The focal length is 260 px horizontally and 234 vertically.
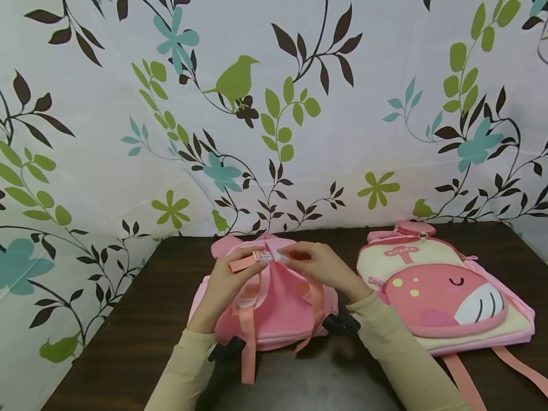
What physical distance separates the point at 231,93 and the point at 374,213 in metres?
0.481

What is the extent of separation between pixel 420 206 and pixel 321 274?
16.13 inches

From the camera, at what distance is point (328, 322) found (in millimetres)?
411

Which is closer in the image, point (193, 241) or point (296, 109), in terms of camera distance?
point (296, 109)

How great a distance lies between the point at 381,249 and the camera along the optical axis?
0.618 m

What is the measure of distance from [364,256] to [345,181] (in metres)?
0.201

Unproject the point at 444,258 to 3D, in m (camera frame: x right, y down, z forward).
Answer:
(0.370, 0.128, 0.551)

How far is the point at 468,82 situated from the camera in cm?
44.8

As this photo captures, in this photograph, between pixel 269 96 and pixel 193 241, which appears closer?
pixel 269 96

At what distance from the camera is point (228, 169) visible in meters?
0.614

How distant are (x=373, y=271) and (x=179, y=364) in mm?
404

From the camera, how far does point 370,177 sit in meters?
0.599

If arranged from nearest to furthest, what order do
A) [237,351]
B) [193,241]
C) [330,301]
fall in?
[237,351] → [330,301] → [193,241]

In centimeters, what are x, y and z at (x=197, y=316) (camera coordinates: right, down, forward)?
(-12.0, 19.3, 41.8)

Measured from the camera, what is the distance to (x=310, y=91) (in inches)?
18.19

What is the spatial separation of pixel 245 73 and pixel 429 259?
1.835 feet

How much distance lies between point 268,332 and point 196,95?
504 mm

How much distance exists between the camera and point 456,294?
18.13 inches

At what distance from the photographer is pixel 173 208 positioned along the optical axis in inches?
28.15

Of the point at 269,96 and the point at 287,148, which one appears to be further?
the point at 287,148

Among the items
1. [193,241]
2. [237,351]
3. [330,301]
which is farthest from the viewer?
[193,241]

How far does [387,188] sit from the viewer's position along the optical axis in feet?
2.047

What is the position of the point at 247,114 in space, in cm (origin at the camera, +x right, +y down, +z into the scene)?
(-4.9, -19.3, 50.0)
